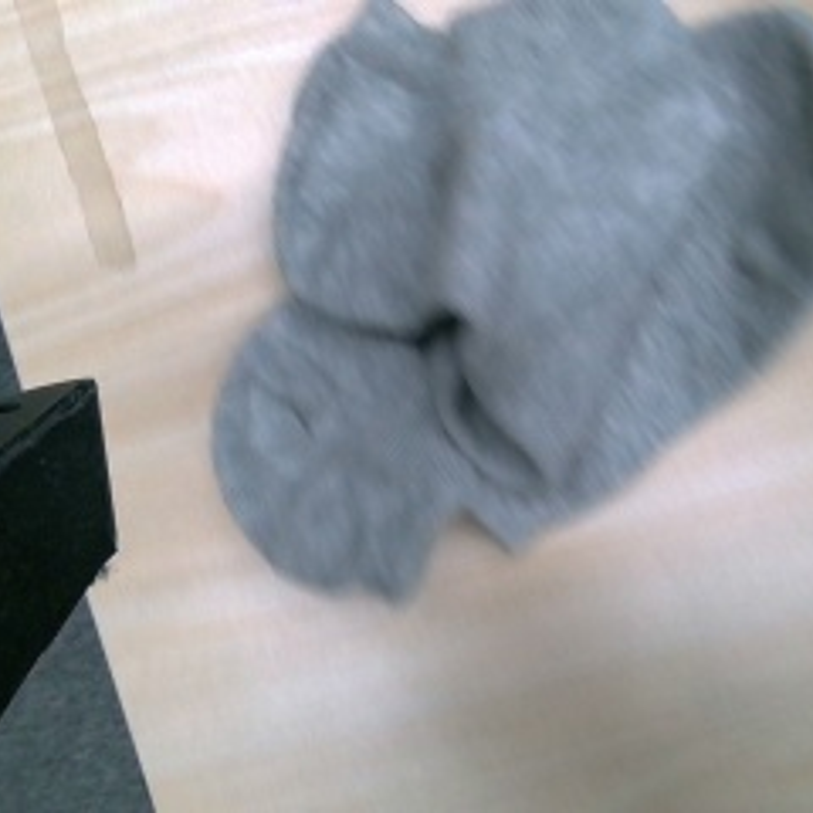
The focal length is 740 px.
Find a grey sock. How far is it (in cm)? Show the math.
Position in the image: (533, 269)
Edges: (276, 227), (768, 354)
Span in the image = √((768 − 276)² + (354 − 227)²) = 508 px
True span ≈ 11.5 cm
Distance from the camera = focal length × true span ÷ span in the image = 740 × 11.5 ÷ 508 = 16.8 cm
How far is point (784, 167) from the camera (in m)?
0.16
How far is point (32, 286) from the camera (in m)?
0.17
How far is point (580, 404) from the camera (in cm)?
16.1
